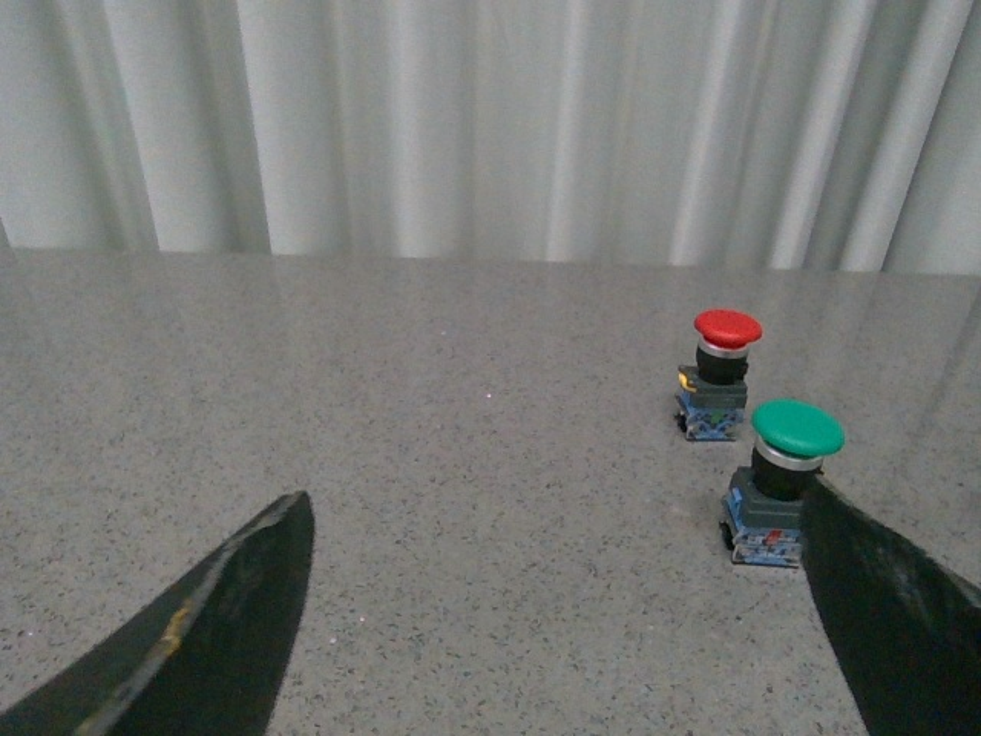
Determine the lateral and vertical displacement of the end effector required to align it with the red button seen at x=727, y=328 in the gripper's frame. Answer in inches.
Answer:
Right: 4.9 in, down: 3.1 in
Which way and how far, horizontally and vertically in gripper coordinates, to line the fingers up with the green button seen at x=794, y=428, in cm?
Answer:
Right: 11.9 cm, down: 7.7 cm
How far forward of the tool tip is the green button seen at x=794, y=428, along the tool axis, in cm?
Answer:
13.2 cm
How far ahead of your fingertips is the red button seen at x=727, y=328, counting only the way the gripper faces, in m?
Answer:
0.232 m
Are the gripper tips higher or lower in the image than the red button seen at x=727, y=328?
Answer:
Lower
